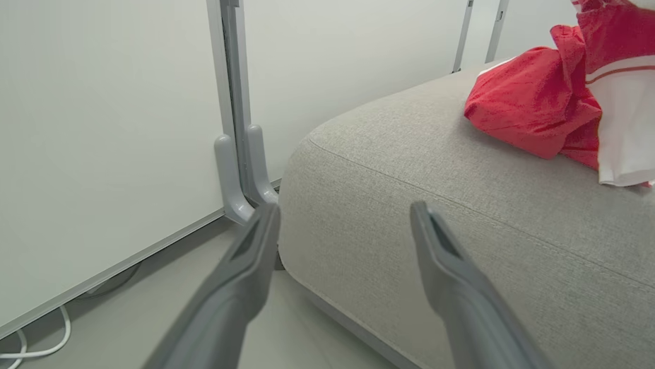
Question: For my depth test, please say which of the white partition panel at pixel x=45, y=121 and the seat at pixel x=539, y=248 is the farther object.
Answer: the white partition panel

Question: What distance separates point x=62, y=136 from the camera? No need to be exact.
Answer: 50 cm

Question: Find how much deeper point x=485, y=37 is than point x=602, y=161 in this image. No need to be exact.
Answer: 103 cm

Question: Compute the depth of point x=38, y=157 in camera coordinates. No need to be exact.
Answer: 49 cm

